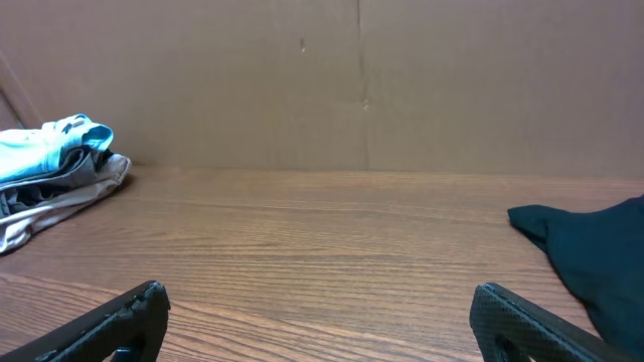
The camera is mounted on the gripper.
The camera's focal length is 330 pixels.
<question>How far apart are the fingertips and the dark garment @ (x=591, y=242)?</question>
<answer>~38.9 centimeters</answer>
